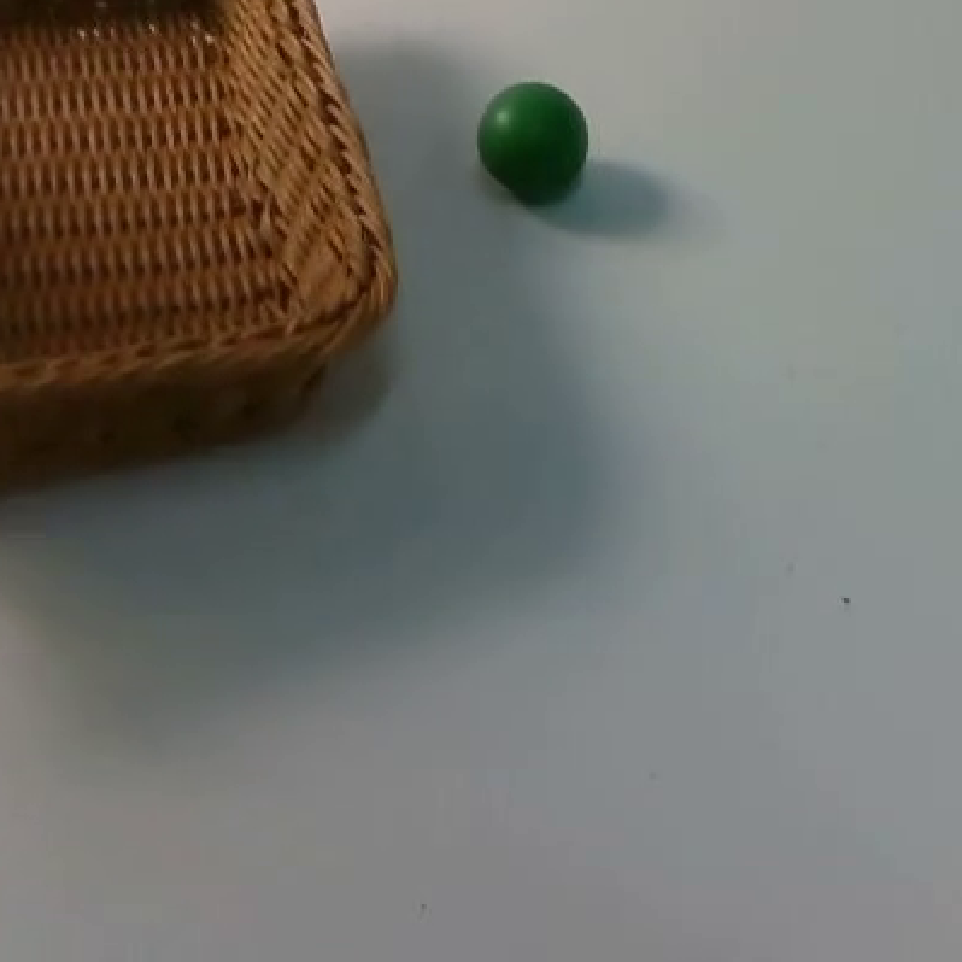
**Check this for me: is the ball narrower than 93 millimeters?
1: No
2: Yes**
2: Yes

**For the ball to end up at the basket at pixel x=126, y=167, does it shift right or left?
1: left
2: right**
1: left

